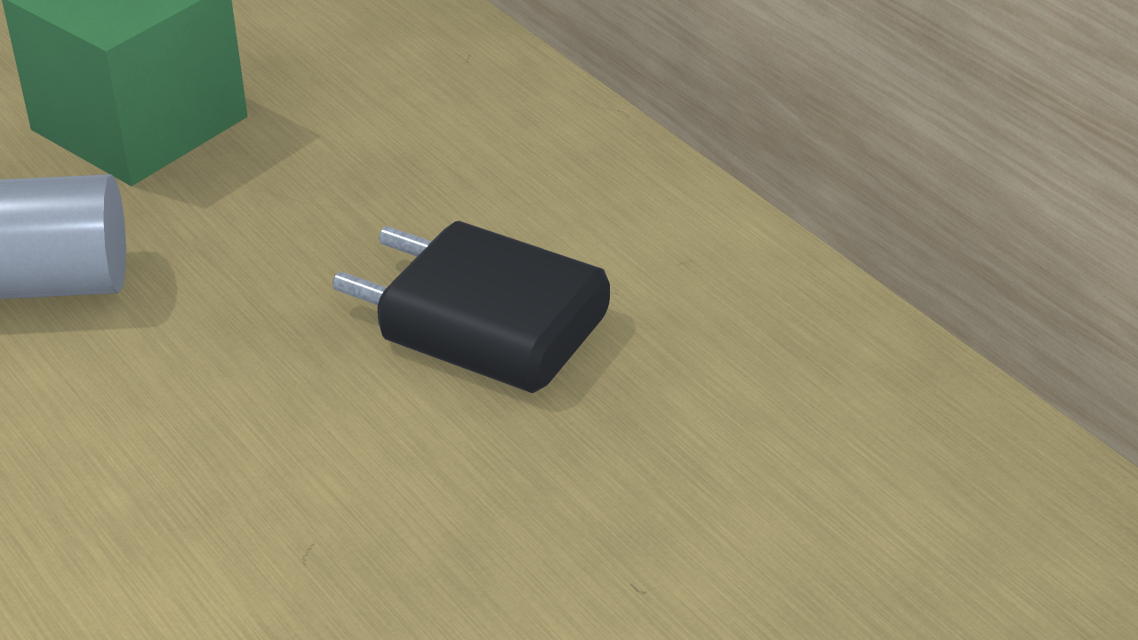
Judging by eye, the surface at (494, 88) is 511 mm from the camera.
The distance from the camera to the surface at (122, 437) is 411 mm.
The range from the camera to the charger seen at (486, 303) is 421 mm.
